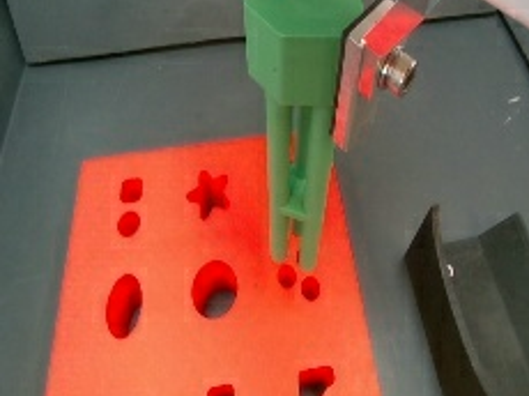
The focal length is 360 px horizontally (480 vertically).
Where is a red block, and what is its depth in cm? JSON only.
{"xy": [141, 353], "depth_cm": 25.9}
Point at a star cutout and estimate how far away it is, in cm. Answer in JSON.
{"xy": [210, 192], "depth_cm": 33.7}
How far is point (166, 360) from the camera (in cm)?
25.7
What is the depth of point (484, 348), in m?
0.309
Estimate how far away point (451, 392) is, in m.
0.284
